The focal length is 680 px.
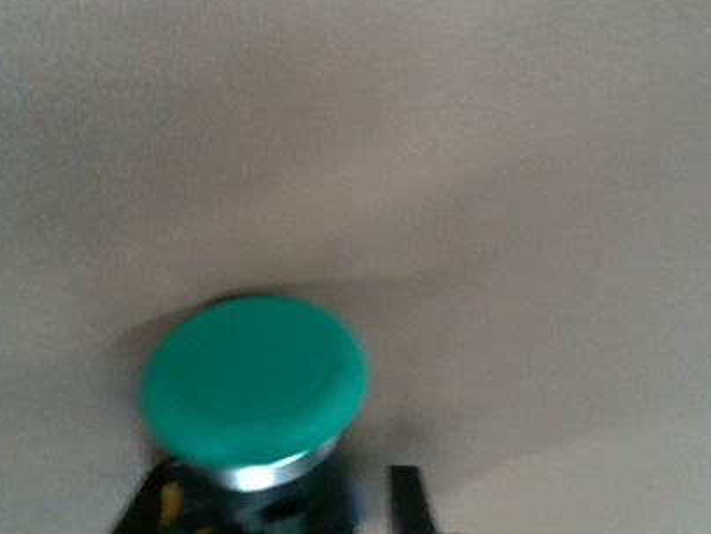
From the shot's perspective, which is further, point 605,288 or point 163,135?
point 605,288

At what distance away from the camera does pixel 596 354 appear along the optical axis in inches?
6.17

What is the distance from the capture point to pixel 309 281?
0.134m

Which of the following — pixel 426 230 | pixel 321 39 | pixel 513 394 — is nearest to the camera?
pixel 321 39

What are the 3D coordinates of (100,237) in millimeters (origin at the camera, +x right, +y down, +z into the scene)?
(-47, -5, 122)

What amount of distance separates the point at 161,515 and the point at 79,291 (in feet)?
0.164

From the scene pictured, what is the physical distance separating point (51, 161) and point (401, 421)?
9.3 cm

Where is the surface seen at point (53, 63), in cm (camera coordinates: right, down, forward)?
(-4.8, -3.3, 10.5)

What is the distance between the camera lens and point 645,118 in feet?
0.421

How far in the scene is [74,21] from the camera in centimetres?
10.3

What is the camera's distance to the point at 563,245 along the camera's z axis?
0.460 feet

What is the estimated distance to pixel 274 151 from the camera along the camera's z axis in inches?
4.69

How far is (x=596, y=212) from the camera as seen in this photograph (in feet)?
0.450

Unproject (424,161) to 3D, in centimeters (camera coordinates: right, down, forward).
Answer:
(1.3, -1.9, 12.5)

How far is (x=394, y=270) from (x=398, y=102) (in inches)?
1.36

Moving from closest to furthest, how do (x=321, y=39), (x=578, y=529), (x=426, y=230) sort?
(x=321, y=39) → (x=426, y=230) → (x=578, y=529)

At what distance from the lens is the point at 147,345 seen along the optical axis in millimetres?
135

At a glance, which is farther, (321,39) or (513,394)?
(513,394)

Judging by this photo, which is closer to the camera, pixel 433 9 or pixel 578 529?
pixel 433 9

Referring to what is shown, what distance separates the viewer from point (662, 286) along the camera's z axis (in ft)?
0.492

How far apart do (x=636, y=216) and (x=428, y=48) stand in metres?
0.058

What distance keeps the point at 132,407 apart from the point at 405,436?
6.2 centimetres

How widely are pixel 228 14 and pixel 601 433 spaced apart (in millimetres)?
132
